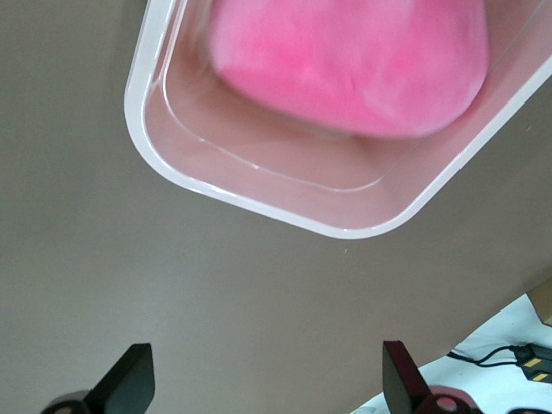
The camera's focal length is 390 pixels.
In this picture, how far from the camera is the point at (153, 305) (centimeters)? 62.5 cm
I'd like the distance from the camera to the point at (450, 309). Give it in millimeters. 670 mm
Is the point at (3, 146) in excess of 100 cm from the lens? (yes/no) No
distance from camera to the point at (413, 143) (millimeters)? 330 mm
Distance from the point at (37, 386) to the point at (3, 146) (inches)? 22.9 in
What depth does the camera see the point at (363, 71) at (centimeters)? 28.7 cm
